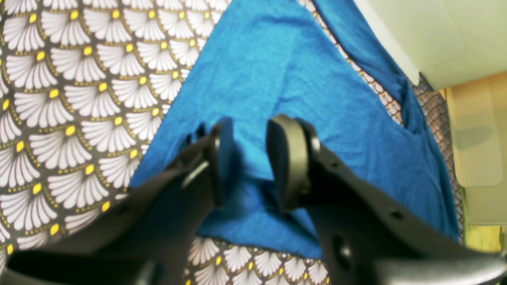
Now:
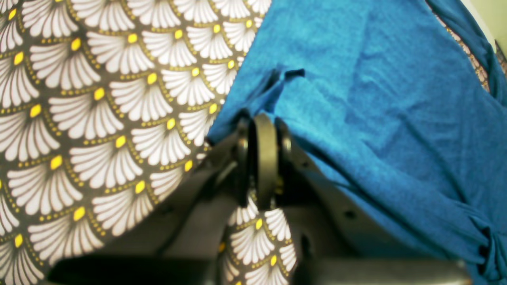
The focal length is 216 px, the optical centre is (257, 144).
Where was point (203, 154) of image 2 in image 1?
[123, 194]
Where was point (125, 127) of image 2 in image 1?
[41, 175]
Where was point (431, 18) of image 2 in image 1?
[345, 65]
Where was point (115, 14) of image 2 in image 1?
[38, 70]
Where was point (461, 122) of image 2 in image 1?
[369, 151]
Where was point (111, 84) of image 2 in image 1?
[30, 137]
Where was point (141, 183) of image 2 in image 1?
[56, 224]
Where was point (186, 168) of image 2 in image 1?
[103, 209]
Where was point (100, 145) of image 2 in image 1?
[15, 194]
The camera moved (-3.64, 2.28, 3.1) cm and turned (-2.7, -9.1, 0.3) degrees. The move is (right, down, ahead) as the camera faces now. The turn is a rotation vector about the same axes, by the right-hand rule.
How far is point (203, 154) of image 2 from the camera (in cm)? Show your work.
Match in image 1: (123, 194)
Lens distortion: small
Corrected for the turn = (123, 194) rotated by (2.7, 9.1, -0.3) degrees = (168, 180)
Disparity in x = 168 - 203 = -35 px
Pixels from centre = 168 - 257 = -89 px
Depth = (focal length * move right - pixels from centre * move ahead) / disparity = (216 * (-3.64) - (-89) * 3.1) / (-35) = (-786.24 - (-275.9)) / (-35) = -510.34 / (-35) = 14.6 cm
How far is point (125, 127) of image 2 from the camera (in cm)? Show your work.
Match in image 1: (41, 175)
Lens distortion: small
Corrected for the turn = (41, 175) rotated by (2.7, 9.1, -0.3) degrees = (102, 162)
Disparity in y = 162 - 127 = 35 px
Pixels from centre = 162 - 144 = 18 px
Depth = (focal length * move down - pixels from centre * move ahead) / disparity = (216 * 2.28 - 18 * 3.1) / 35 = (492.48 - 55.8) / 35 = 436.68 / 35 = 12.5 cm
